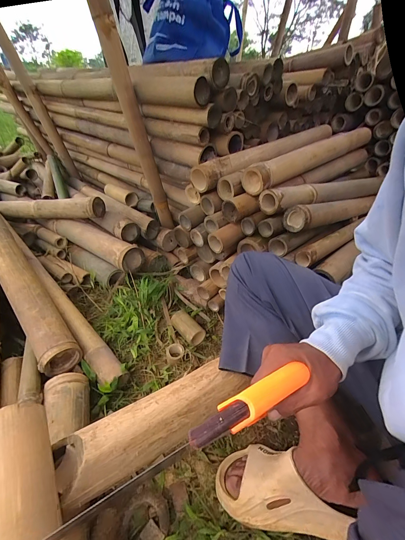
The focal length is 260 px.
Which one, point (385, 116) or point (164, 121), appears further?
point (385, 116)

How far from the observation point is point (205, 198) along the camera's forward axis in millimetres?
705

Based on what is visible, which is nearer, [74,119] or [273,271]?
[273,271]

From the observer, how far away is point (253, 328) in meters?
0.49

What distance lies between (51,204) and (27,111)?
1.01 meters

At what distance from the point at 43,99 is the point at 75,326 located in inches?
45.92

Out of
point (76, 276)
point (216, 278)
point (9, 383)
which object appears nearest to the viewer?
point (9, 383)

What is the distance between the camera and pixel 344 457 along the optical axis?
38.0cm

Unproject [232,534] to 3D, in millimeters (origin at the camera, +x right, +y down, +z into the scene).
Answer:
(46, 410, 407)

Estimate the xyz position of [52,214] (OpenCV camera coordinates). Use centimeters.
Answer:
(-59.7, -22.1, 104.5)

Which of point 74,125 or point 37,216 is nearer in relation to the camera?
point 37,216

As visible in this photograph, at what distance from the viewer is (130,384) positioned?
2.036 feet

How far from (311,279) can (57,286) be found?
719mm

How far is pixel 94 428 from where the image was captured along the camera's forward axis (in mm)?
396

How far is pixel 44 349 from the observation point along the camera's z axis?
22.49 inches

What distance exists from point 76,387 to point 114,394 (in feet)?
0.28

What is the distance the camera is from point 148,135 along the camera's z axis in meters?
0.85

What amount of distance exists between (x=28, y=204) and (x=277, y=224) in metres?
0.99

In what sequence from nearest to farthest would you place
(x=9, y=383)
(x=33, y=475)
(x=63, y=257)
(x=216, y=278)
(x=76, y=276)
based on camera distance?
(x=33, y=475), (x=9, y=383), (x=216, y=278), (x=76, y=276), (x=63, y=257)

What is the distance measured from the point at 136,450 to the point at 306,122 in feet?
3.85

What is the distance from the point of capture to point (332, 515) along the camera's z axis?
37.3cm

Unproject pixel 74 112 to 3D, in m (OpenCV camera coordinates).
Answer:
(-0.570, -0.700, 1.167)

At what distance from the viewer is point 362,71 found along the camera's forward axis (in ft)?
3.58
